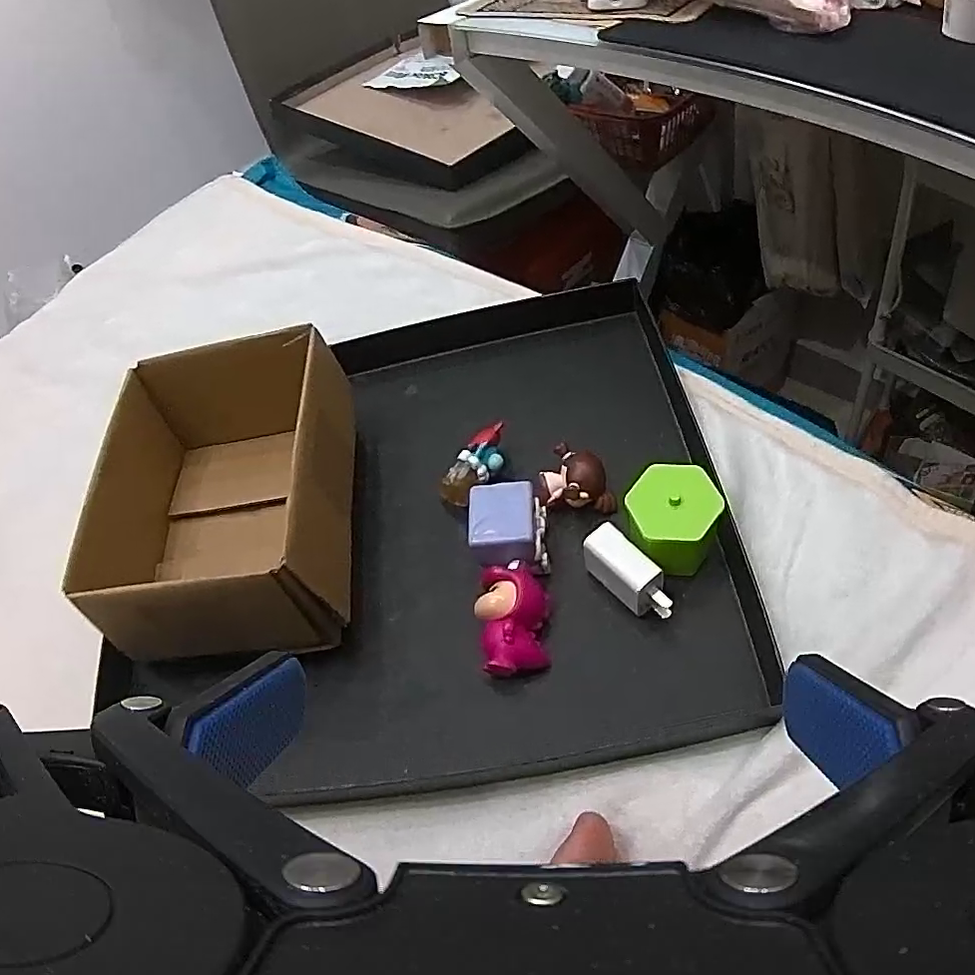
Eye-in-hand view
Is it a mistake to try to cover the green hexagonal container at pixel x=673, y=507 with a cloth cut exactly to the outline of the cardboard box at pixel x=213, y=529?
no
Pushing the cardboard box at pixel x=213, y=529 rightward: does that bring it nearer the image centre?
yes
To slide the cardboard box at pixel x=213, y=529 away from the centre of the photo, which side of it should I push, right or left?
right
